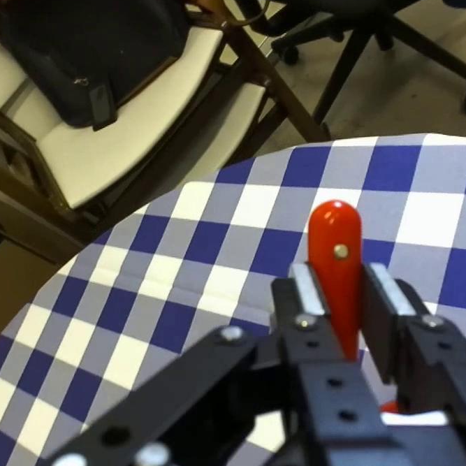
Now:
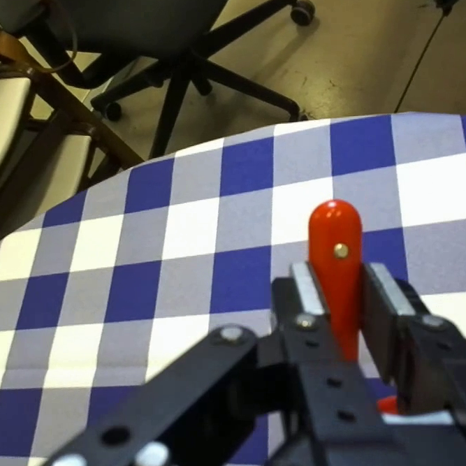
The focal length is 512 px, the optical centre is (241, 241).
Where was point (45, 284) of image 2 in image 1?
[210, 229]
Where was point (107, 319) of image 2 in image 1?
[252, 269]
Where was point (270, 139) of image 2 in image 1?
[417, 147]
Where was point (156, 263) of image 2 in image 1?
[298, 234]
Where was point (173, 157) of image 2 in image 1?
[330, 145]
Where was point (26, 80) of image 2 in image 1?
[220, 33]
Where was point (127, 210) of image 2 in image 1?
[283, 184]
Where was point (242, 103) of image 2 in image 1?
[422, 64]
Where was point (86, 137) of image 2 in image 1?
[261, 89]
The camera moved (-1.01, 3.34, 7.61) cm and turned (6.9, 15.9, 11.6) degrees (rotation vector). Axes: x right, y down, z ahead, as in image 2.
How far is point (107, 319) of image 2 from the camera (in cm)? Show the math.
Match in image 1: (252, 269)
Lens distortion: small
Without the rotation = (252, 269) rotated by (-6.9, -15.9, -11.6) degrees = (119, 345)
Disparity in y = 345 - 319 = 26 px
Pixels from centre = 345 - 241 = 104 px
Depth = (focal length * move down - pixels from centre * move ahead) / disparity = (512 * 3.34 - 104 * 7.61) / 26 = (1710.08 - 791.44) / 26 = 918.64 / 26 = 35.3 cm
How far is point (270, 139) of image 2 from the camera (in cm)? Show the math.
Match in image 1: (417, 147)
Lens distortion: small
Without the rotation = (417, 147) rotated by (-6.9, -15.9, -11.6) degrees = (253, 195)
Disparity in y = 195 - 139 = 56 px
Pixels from centre = 195 - 241 = -46 px
Depth = (focal length * move down - pixels from centre * move ahead) / disparity = (512 * 3.34 - (-46) * 7.61) / 56 = (1710.08 - (-350.06)) / 56 = 2060.14 / 56 = 36.8 cm
